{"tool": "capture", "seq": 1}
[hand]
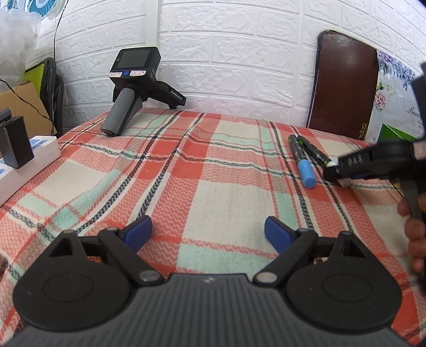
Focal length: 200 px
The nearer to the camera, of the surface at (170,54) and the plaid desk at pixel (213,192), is the plaid desk at pixel (213,192).
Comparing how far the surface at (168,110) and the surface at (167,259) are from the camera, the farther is the surface at (168,110).
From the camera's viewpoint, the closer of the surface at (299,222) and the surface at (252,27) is the surface at (299,222).
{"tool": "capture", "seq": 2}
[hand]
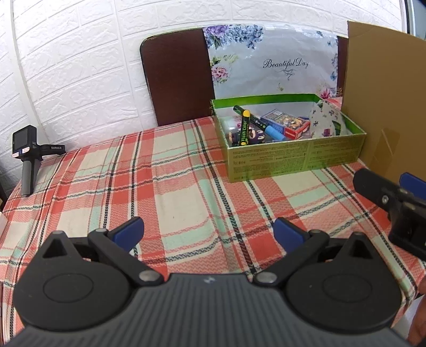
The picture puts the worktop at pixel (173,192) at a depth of 12.7 in.
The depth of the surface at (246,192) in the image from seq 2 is 12.0 in.
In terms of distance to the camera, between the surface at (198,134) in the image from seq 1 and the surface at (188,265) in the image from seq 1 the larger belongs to the surface at (198,134) in the image from seq 1.
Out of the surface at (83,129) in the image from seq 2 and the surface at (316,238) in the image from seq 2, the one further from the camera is the surface at (83,129) in the image from seq 2.
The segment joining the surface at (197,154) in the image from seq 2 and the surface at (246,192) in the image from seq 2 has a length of 5.4 in.
